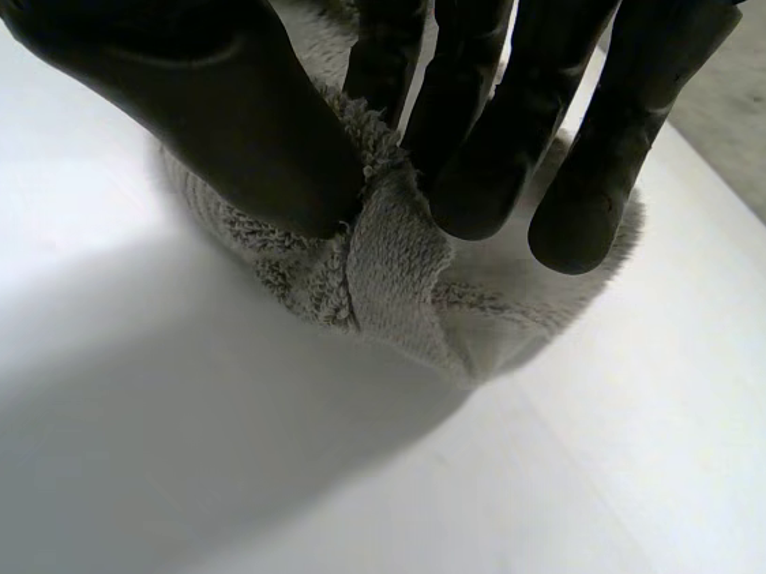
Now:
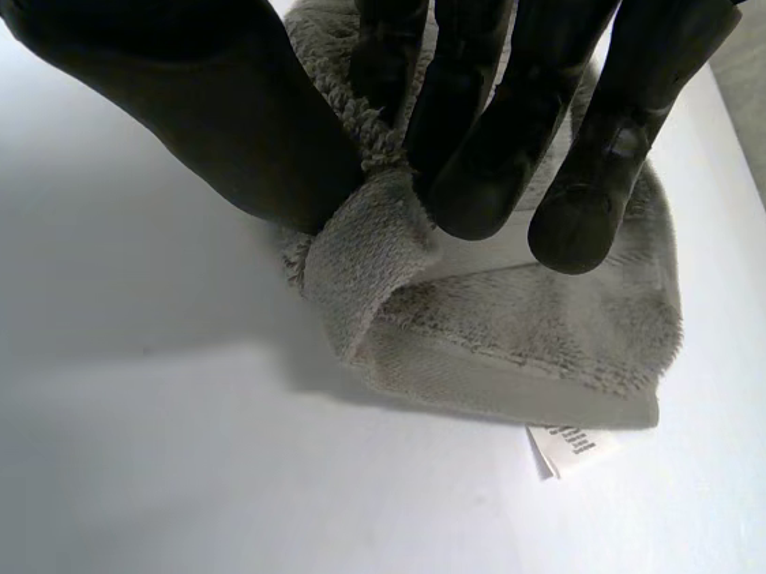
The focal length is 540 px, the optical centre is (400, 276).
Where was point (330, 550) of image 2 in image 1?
[412, 480]
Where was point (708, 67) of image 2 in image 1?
hidden
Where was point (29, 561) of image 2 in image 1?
[186, 546]
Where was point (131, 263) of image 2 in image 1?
[172, 310]
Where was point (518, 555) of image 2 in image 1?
[566, 447]
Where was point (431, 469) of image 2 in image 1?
[468, 399]
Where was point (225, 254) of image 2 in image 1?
[241, 282]
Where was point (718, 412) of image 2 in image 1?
[692, 294]
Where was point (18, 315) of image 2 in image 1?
[104, 372]
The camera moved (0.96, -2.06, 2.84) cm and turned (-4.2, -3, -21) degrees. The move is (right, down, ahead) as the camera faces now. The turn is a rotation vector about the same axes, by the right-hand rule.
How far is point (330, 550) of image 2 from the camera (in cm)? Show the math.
In image 1: (412, 480)
Lens distortion: small
Corrected for the turn = (412, 480) rotated by (4.2, 3, 21) degrees = (374, 433)
Shift in y = 433 - 550 = -117 px
Pixels from centre = 433 - 276 = 157 px
Depth = (focal length · move down - pixels from centre · move ahead) / shift = (540 · (-2.06) - 157 · 2.84) / (-117) = (-1112.4 - 445.88) / (-117) = -1558.28 / (-117) = 13.3 cm
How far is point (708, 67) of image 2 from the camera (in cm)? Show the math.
In image 1: hidden, so can't triangulate
Depth ≈ 60.1 cm
